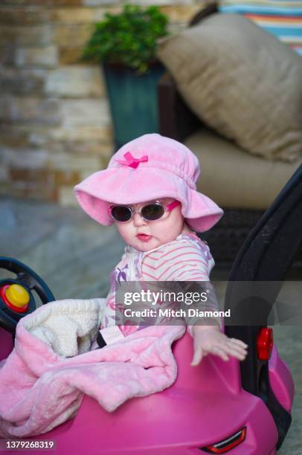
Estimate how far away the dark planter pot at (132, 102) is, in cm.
337.9
